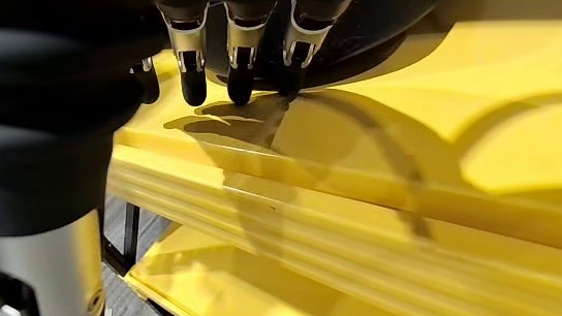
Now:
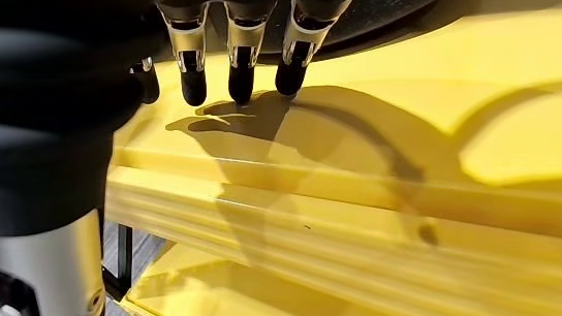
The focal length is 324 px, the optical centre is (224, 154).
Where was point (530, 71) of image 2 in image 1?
[512, 78]
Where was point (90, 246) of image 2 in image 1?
on the gripper
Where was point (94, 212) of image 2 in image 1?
on the gripper
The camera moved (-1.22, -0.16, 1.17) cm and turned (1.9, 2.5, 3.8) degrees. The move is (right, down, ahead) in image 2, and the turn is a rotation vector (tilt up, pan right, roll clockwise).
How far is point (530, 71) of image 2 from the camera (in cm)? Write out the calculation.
Same point in image 1: (512, 78)
Lens distortion: small
Without the rotation = (512, 78) rotated by (-1.9, -2.5, -3.8) degrees = (481, 74)
Parallax in x = 481 - 530 = -49 px
Pixels from centre = 481 - 224 = 257 px
Depth = (focal length · move right - pixels from centre · move ahead) / parallax = (324 · (-1.22) - 257 · 1.17) / (-49) = (-395.28 - 300.69) / (-49) = -695.97 / (-49) = 14.2 cm
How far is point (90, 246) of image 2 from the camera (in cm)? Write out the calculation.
Same point in image 1: it moves with the camera, so can't triangulate
Estimated depth ≈ 7.5 cm
